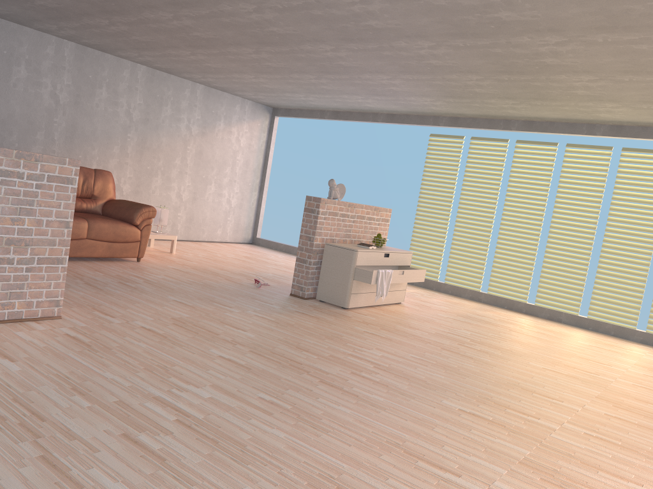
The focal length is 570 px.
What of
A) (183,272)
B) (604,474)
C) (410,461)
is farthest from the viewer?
(183,272)

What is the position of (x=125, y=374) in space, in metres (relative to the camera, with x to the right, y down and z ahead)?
(-1.05, 0.68, 2.95)

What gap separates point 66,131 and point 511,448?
6617 mm

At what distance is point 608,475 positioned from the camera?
267cm

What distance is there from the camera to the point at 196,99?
8.73m

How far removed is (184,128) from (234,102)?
1.12 meters

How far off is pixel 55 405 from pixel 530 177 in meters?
6.40

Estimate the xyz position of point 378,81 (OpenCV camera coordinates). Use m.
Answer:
(0.60, -1.87, 6.48)

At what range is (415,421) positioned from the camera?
2964mm

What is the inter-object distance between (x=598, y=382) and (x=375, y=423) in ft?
7.99

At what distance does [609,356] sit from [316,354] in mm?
3254

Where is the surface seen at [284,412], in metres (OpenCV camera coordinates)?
(-0.21, 0.83, 2.80)

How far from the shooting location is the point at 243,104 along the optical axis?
950cm

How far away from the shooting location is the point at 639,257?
6569 millimetres

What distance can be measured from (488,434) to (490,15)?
2708 mm

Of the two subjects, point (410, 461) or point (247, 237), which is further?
point (247, 237)

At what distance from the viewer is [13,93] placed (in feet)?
21.8

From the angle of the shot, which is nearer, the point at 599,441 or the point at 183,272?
the point at 599,441

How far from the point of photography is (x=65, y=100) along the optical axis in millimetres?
7160

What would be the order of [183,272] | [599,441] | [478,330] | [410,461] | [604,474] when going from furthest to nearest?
[183,272], [478,330], [599,441], [604,474], [410,461]

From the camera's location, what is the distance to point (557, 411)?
3510 mm

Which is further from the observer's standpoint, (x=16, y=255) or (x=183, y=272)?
(x=183, y=272)

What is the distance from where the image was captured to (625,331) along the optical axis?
21.7 feet
